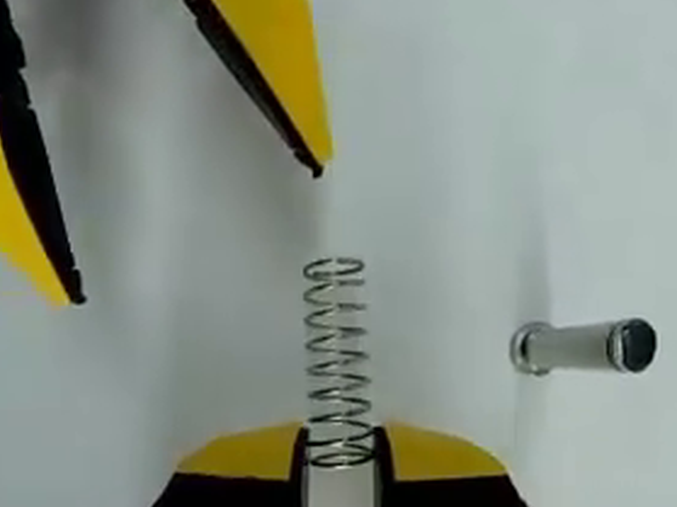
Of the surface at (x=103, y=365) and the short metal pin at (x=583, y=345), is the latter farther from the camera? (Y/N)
N
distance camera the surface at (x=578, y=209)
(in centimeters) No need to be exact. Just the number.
16
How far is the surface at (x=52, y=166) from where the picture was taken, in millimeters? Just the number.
159
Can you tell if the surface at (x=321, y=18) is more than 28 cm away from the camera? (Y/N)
N
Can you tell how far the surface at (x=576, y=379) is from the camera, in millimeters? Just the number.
148
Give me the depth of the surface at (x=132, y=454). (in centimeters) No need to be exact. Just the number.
14
